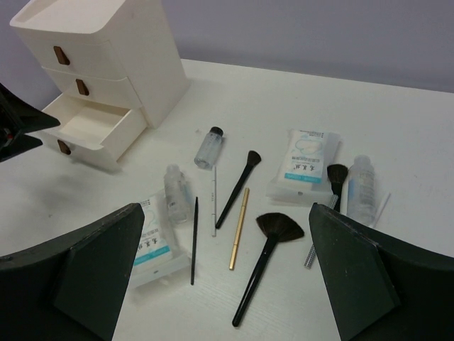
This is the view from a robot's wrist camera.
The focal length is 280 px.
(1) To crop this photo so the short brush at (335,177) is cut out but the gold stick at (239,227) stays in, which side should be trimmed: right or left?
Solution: right
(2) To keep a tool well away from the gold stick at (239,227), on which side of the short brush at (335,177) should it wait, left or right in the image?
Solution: right
